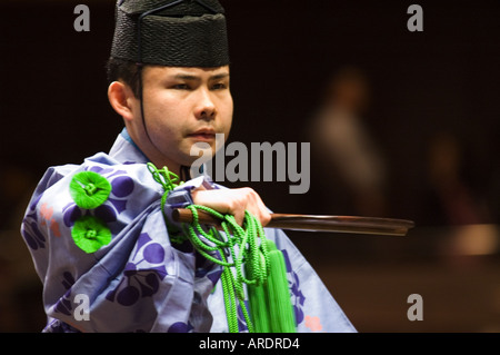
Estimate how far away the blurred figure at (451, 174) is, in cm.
671.1
